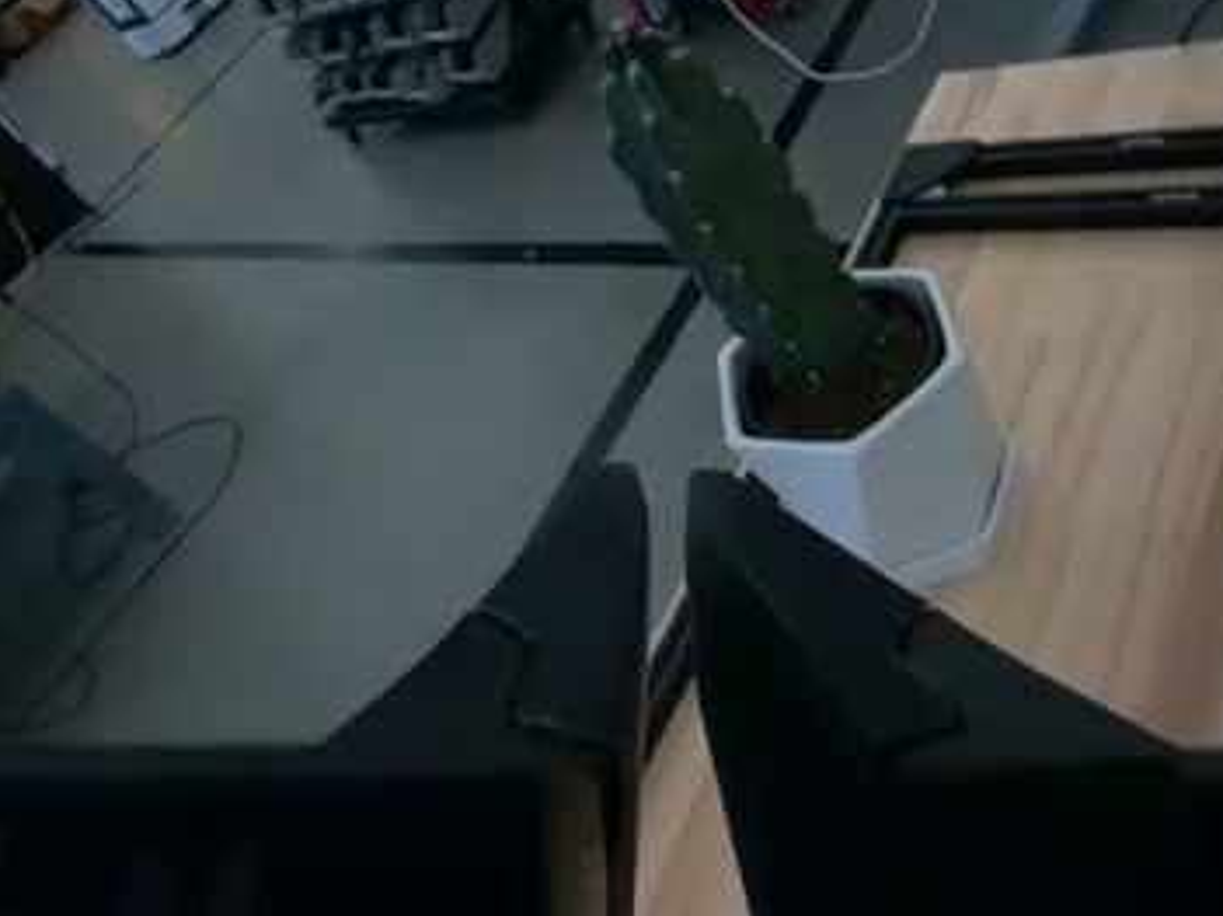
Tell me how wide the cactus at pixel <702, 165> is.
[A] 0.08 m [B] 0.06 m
B
